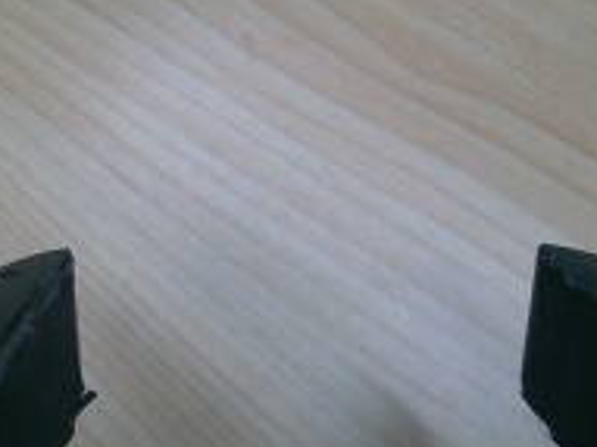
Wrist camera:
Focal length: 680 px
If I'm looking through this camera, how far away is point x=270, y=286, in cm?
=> 13.0 cm.
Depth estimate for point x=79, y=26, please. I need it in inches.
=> 6.1 in.
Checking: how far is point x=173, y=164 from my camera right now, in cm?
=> 14.0 cm.
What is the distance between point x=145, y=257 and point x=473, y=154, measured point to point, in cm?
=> 7.5 cm.
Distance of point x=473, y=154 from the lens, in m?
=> 0.153 m.
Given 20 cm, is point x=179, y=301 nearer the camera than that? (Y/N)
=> Y.
